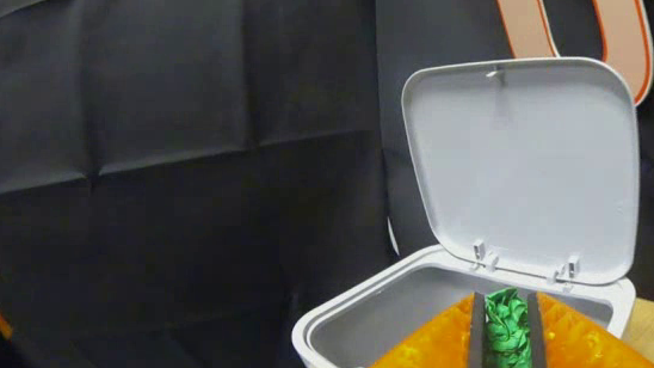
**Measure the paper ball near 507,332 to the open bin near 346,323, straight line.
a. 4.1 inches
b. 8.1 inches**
b

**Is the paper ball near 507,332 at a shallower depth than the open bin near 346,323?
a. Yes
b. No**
a

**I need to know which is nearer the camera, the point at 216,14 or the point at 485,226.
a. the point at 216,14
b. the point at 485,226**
b

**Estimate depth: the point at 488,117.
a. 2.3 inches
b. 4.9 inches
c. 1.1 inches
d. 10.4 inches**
d

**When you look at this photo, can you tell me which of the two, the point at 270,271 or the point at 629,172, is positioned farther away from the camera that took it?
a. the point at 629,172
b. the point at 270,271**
b

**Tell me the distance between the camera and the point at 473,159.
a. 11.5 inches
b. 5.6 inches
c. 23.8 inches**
a

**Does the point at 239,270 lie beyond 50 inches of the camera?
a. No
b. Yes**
a

